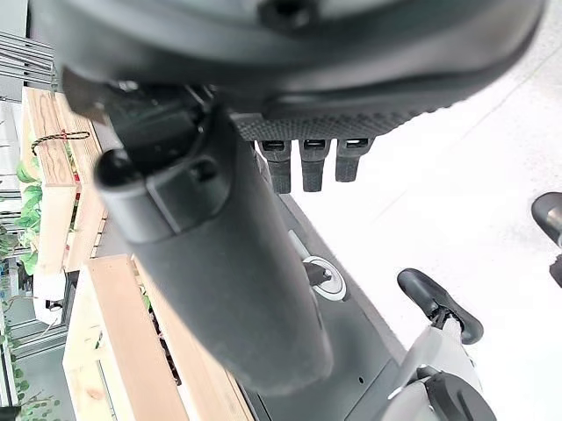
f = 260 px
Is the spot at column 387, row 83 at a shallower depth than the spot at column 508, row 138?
Yes.

